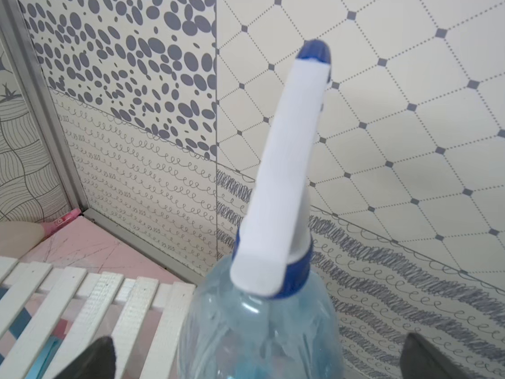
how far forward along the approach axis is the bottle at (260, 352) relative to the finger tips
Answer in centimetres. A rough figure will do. Around 2 cm.
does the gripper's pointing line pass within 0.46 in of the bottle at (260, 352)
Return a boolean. False
